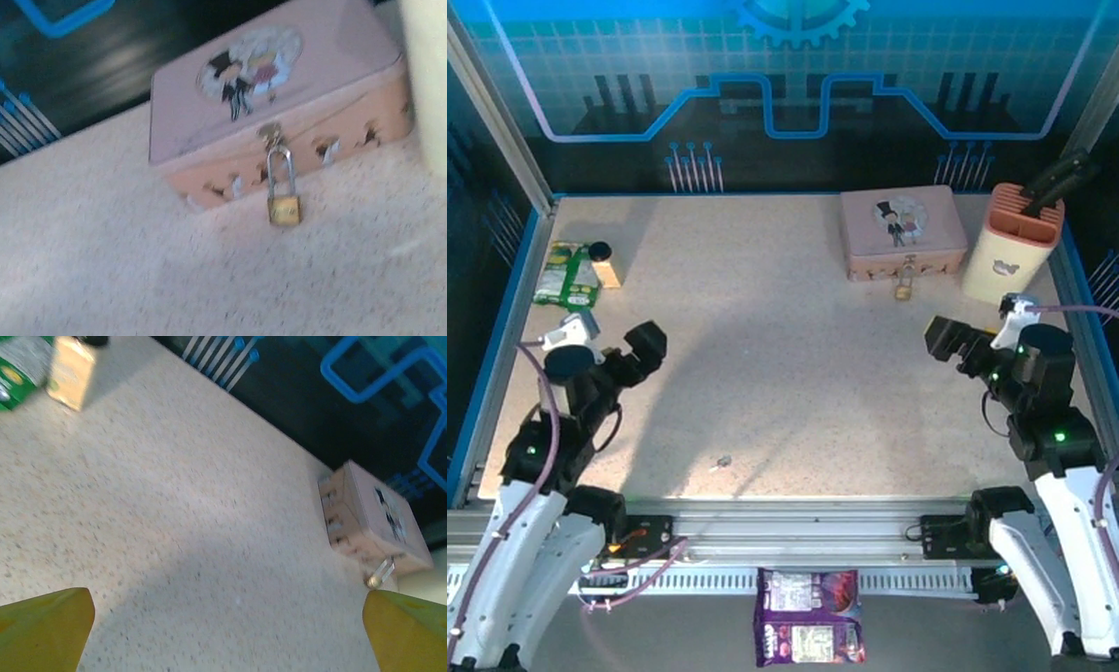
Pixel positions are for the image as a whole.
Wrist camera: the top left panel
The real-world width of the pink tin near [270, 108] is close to 23.3 centimeters.
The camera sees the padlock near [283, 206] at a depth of 37.9 centimeters.
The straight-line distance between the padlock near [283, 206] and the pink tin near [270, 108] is 9.0 centimeters.
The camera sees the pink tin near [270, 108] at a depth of 36.2 centimeters.
